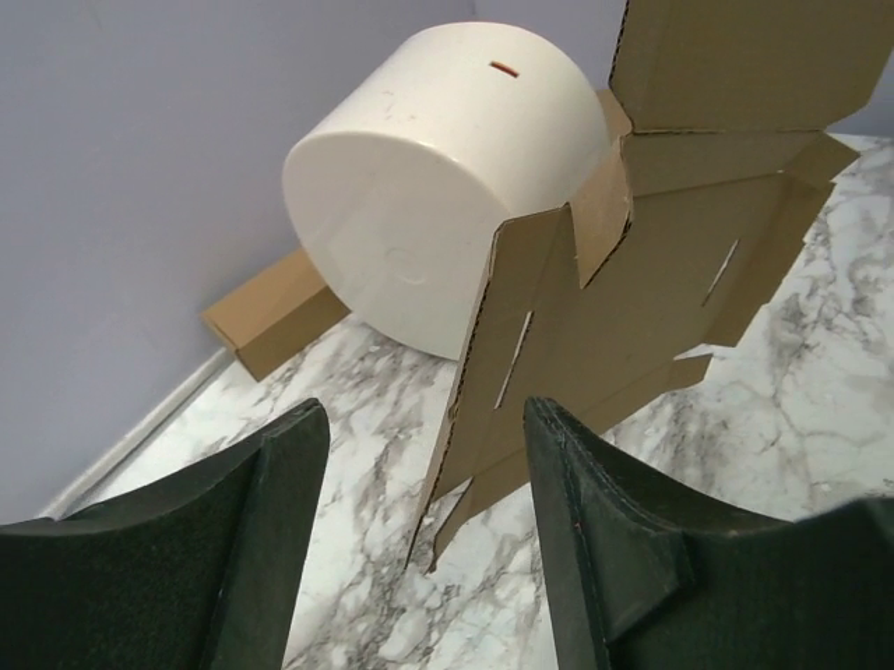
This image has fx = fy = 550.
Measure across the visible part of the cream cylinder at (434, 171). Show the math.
True size ≈ 27.7 cm
Opposite edges: (342, 299), (533, 34)
Size in the image = sqrt((533 - 342)^2 + (299 - 34)^2) = 327 px
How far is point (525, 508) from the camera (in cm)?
42.0
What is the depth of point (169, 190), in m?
0.536
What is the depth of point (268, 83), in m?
0.591
